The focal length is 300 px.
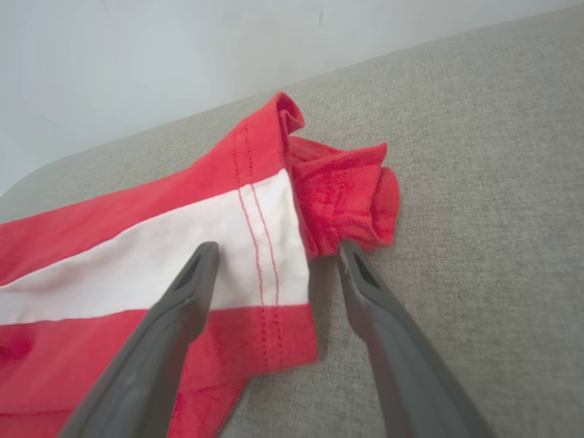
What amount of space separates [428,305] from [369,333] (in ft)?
0.14

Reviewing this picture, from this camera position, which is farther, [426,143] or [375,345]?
[426,143]

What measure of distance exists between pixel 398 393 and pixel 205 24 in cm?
46.9

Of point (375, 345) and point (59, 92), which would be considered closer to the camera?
point (375, 345)

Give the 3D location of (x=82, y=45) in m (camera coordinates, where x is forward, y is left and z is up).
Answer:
(0.456, 0.316, 0.261)

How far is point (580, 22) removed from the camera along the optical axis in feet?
0.57

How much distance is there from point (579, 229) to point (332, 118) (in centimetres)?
15.3

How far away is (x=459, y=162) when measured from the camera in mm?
142

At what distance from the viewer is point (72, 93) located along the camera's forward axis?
526mm

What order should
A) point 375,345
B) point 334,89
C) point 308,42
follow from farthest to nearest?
point 308,42, point 334,89, point 375,345

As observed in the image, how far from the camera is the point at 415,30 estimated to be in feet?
1.20

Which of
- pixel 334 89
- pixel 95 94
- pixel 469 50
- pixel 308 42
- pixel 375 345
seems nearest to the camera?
pixel 375 345

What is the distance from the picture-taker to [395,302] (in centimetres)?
8.1

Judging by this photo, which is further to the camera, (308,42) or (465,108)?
(308,42)

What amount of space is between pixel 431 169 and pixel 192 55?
0.41 metres

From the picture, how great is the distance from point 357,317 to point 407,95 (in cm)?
16.2

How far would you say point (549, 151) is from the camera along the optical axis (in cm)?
12.6

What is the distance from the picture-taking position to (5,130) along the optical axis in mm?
632

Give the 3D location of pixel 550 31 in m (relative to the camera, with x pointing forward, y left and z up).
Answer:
(0.179, -0.153, 0.111)

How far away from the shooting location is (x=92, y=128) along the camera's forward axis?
22.81 inches

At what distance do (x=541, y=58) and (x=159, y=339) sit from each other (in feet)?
0.74

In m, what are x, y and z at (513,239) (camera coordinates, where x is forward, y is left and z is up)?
(0.110, -0.082, -0.007)

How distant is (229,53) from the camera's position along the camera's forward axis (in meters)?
0.43
